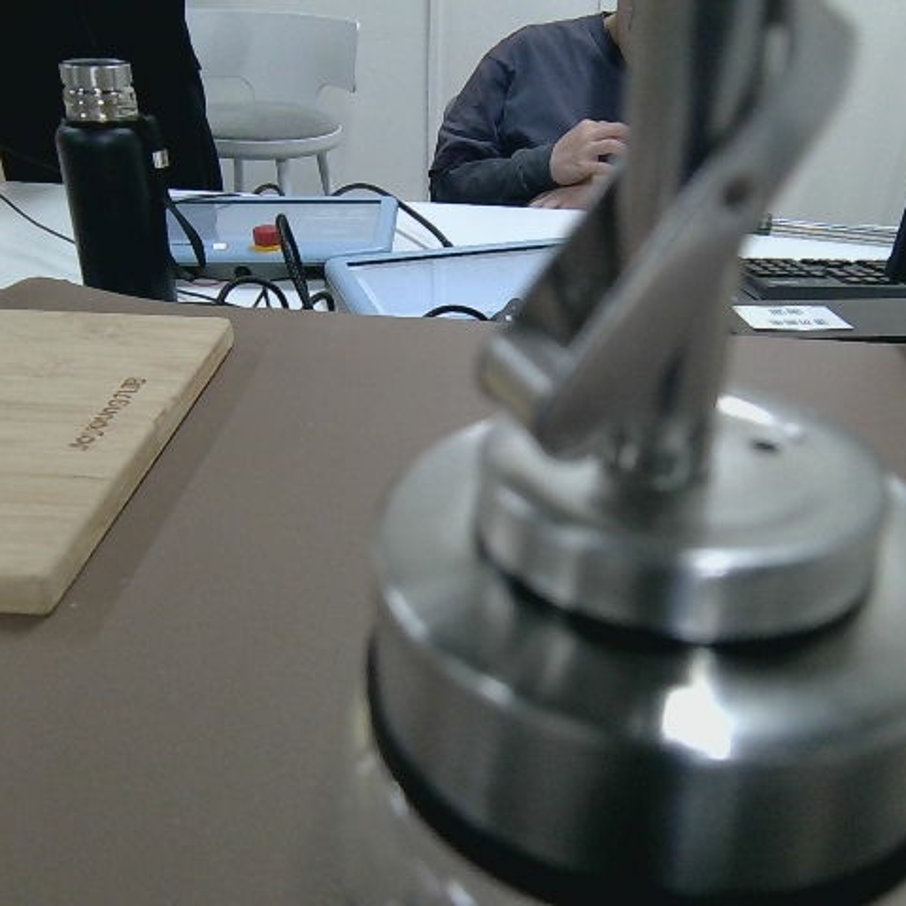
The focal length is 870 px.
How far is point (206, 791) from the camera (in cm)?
24.2
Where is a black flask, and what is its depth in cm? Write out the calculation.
Pixel: (116, 170)
Edge pixels: (63, 182), (163, 177)
Apparent size = √((163 − 63)² + (182 − 177)²) = 100 px
Physical size ≈ 7.3 cm
Distance = focal length × physical size / apparent size = 870 × 7.3 / 100 = 63.5 cm
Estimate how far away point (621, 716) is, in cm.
15.3
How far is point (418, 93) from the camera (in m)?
2.29
